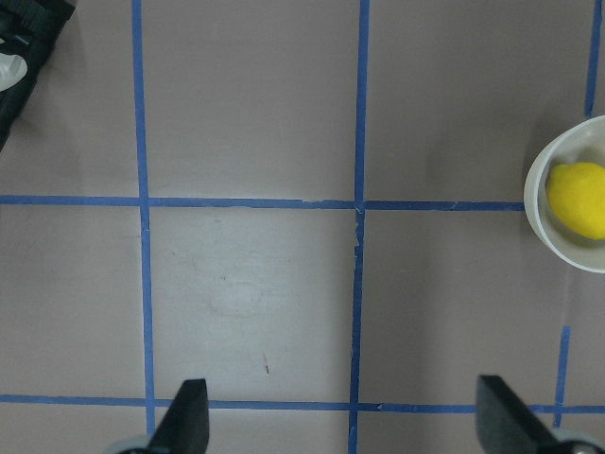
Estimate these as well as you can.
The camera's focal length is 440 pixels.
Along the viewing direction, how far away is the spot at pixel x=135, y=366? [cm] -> Approx. 52.9 centimeters
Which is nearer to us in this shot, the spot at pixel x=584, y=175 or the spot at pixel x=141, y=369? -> The spot at pixel x=584, y=175
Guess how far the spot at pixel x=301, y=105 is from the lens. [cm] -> Approx. 47.5 centimeters
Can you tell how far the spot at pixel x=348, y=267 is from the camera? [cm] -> Approx. 50.5 centimeters
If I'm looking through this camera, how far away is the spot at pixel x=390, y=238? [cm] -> Approx. 49.9 centimeters
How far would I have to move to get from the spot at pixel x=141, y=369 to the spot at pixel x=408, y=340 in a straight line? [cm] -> Approx. 32.0 centimeters
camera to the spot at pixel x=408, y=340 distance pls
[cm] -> Approx. 51.8 centimeters
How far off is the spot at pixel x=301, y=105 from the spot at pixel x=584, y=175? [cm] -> Approx. 30.0 centimeters
